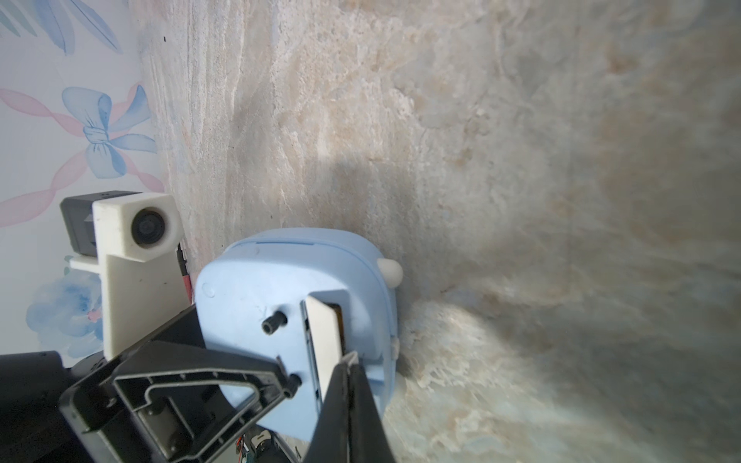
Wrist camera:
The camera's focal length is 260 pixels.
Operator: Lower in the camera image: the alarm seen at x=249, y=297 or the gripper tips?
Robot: the gripper tips
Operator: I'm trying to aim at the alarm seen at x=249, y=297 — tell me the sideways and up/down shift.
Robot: left by 4.4 cm / up by 1.7 cm
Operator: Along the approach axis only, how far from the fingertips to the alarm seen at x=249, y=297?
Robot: 2.2 cm
